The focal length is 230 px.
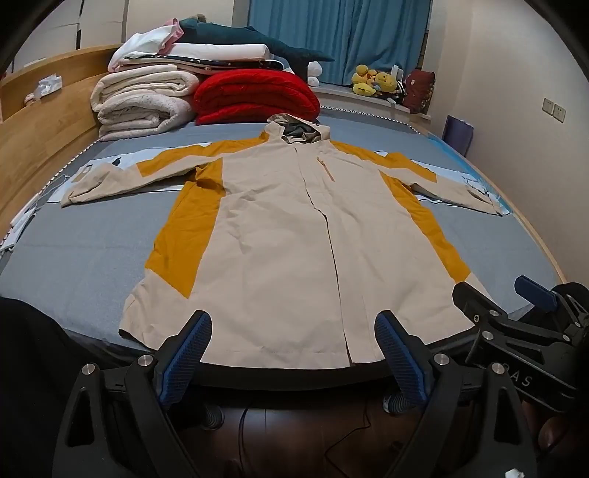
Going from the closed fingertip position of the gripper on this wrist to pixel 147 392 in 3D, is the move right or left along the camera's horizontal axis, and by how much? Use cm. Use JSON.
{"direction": "left", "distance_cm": 4.9}

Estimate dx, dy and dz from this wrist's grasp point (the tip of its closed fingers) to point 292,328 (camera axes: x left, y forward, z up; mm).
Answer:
(1, 131, -61)

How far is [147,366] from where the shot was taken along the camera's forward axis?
6.4 cm

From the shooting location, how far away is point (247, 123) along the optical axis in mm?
885

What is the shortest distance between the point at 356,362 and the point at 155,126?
1.114 m

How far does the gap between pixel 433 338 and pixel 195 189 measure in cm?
53.6

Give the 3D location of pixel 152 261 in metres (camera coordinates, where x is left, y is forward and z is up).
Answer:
(0.218, 0.302, -0.018)

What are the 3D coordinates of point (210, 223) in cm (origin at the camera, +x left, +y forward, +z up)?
(15.1, 39.3, 4.9)

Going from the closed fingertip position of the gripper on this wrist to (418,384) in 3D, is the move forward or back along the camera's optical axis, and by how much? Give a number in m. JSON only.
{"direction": "back", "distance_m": 0.071}

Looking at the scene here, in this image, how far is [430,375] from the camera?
0.198 ft

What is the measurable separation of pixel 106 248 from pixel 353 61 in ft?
7.387

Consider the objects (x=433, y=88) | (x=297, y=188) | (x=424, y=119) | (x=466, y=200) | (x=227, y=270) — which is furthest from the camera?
(x=424, y=119)

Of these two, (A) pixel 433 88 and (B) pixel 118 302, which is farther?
(A) pixel 433 88

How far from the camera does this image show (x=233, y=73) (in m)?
0.713

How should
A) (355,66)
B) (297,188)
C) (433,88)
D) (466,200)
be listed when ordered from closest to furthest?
1. (297,188)
2. (466,200)
3. (433,88)
4. (355,66)

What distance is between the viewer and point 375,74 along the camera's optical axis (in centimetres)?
119.1

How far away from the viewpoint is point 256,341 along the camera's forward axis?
0.247m

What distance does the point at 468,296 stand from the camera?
115 millimetres

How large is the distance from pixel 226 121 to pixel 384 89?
3.836ft

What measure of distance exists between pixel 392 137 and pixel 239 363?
121.4 cm

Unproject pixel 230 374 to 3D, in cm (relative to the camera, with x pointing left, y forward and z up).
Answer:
(7.3, 22.8, -14.5)

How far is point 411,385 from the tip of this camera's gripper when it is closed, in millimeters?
81

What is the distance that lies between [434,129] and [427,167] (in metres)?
0.975

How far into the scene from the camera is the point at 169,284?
28.6 cm

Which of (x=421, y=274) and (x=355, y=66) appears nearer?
(x=421, y=274)

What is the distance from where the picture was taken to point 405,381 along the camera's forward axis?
0.231ft
